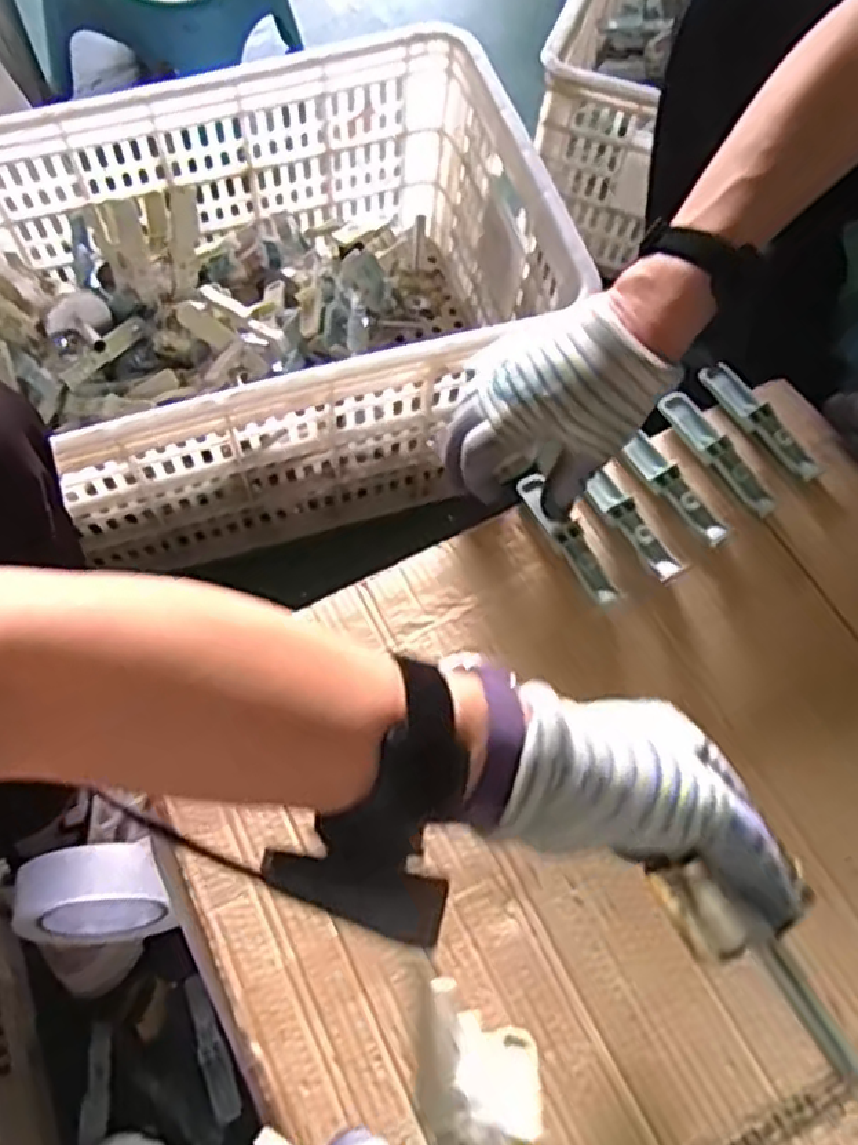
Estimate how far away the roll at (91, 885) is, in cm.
58.5
